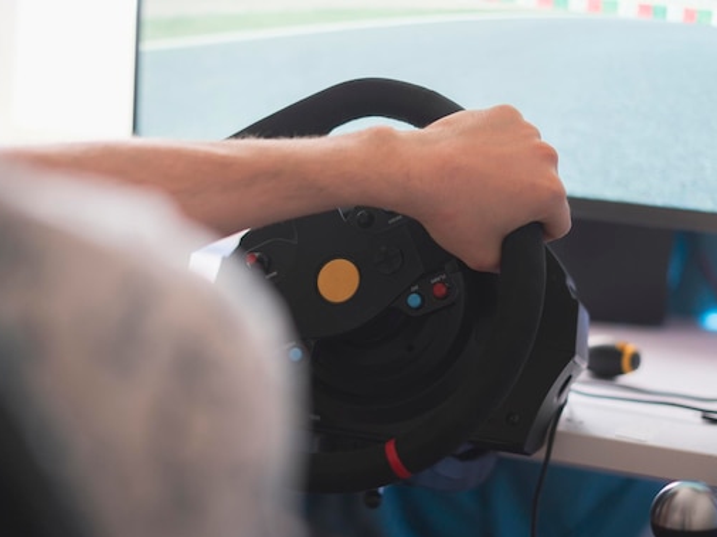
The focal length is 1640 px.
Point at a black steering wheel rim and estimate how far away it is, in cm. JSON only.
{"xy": [507, 311], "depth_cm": 105.6}
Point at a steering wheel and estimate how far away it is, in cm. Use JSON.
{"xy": [394, 305], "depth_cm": 120.5}
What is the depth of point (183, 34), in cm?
177.0
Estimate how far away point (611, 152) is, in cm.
163.0
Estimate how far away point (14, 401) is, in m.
0.605
